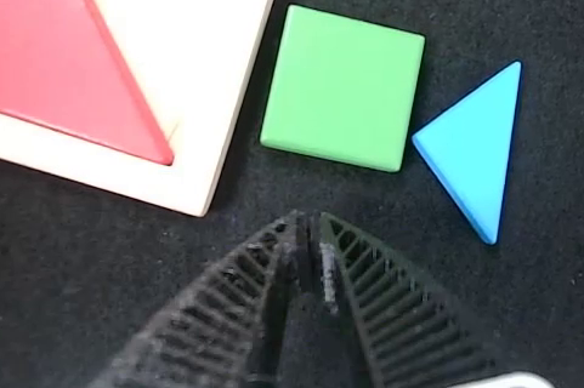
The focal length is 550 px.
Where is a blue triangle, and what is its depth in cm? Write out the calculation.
Pixel: (463, 146)
Opposite edges: (412, 140), (509, 153)
Apparent size = √((509 − 412)² + (153 − 140)²) = 98 px
Physical size ≈ 2.6 cm
Depth = focal length × physical size / apparent size = 550 × 2.6 / 98 = 14.6 cm
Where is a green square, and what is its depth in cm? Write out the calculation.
Pixel: (347, 73)
Opposite edges: (274, 74), (412, 103)
Apparent size = √((412 − 274)² + (103 − 74)²) = 141 px
Physical size ≈ 3.6 cm
Depth = focal length × physical size / apparent size = 550 × 3.6 / 141 = 14.0 cm
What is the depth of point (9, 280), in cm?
14.1
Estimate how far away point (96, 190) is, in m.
0.14
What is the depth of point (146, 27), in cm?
14.6
